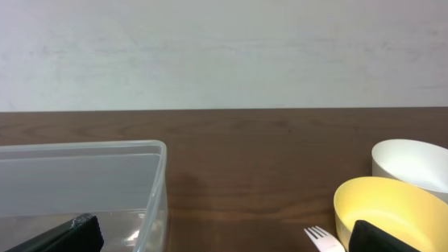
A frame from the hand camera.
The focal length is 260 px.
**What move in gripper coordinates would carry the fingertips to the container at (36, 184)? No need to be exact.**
left 23 cm / down 11 cm / forward 20 cm

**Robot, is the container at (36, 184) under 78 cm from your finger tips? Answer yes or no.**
yes

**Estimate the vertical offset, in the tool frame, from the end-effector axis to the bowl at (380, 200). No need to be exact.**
down 12 cm

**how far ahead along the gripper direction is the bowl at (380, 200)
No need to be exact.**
19 cm

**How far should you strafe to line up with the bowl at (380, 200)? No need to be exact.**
right 19 cm

